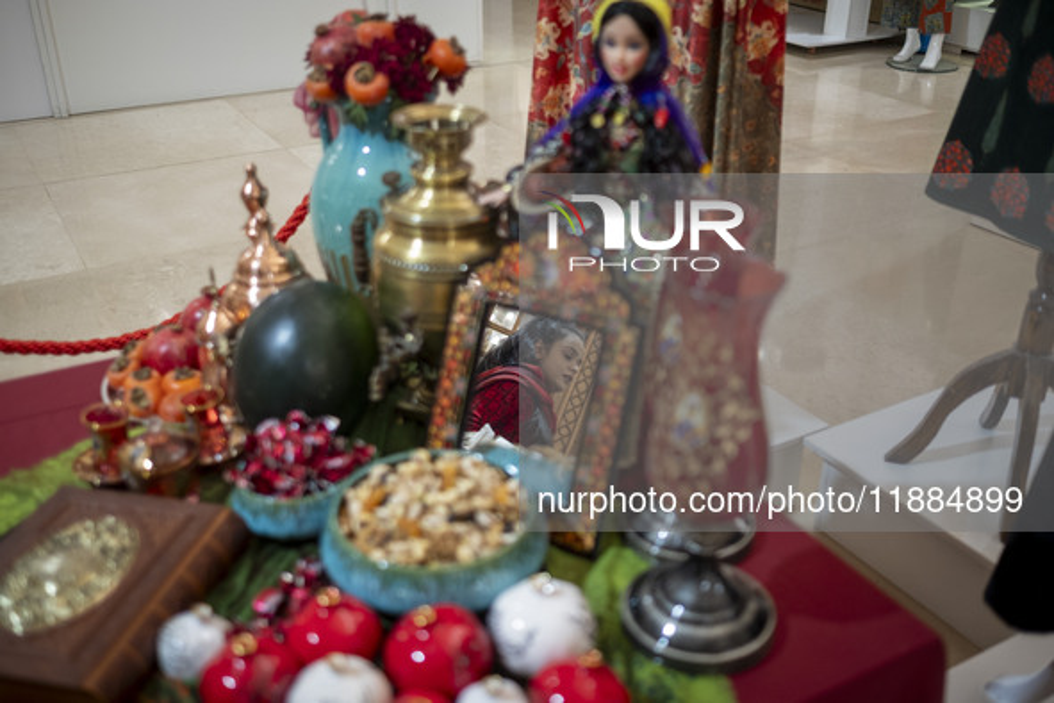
Does the turquoise bowl of nuts @ <432, 532> lie beyond 100 cm of the camera? True or false?
True.
Distance from camera to the turquoise ceramic vase @ <354, 191>: does it exceed 400 cm? True or false?
False.
Depth check: which is nearer the camera, the dark green watermelon @ <305, 355> or the point at <903, 548>?
The dark green watermelon @ <305, 355>.
whats closer to the camera the bouquet of red flowers @ <375, 65> or the point at <903, 459>
The bouquet of red flowers @ <375, 65>.
What distance separates the point at <575, 370> from the camera, in centimetres? A rough figure will do.
168 cm.
What depth would a depth sensor at the camera report for the ornate brass lid @ <257, 257>, in centimetres? A rough figure will do.
190 cm.
